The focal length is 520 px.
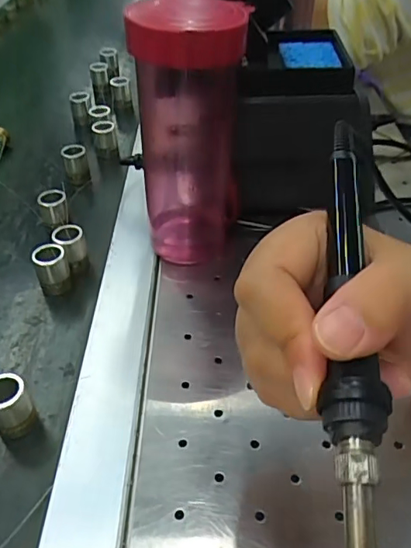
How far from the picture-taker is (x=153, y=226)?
0.412 m

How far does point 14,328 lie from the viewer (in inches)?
13.77

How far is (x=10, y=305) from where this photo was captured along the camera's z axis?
368 millimetres

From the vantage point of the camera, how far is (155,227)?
1.352 feet

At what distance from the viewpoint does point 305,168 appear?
1.348 ft

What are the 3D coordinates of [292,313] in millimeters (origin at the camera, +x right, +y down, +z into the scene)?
(28, 13, 167)

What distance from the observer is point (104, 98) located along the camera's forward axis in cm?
68.1

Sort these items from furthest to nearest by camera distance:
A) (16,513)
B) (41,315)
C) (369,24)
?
(369,24) > (41,315) > (16,513)

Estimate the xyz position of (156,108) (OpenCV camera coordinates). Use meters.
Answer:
(-0.036, -0.120, 0.382)

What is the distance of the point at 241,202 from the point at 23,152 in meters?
0.286

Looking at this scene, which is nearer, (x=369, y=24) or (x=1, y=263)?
(x=1, y=263)

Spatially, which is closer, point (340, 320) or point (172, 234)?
point (340, 320)

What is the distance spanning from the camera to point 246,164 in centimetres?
41.1

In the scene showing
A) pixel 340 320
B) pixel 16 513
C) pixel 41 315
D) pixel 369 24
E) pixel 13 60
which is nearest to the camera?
pixel 340 320

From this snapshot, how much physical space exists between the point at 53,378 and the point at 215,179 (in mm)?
198

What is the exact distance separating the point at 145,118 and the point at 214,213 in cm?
9.0

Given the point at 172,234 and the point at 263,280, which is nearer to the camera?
the point at 263,280

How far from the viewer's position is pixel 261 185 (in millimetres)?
417

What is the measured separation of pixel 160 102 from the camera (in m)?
0.374

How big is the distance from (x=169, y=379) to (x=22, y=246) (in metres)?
0.187

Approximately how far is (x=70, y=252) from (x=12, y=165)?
233 mm

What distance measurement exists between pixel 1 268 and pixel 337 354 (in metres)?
0.315

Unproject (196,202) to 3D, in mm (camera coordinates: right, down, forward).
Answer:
(-7, -58, 424)
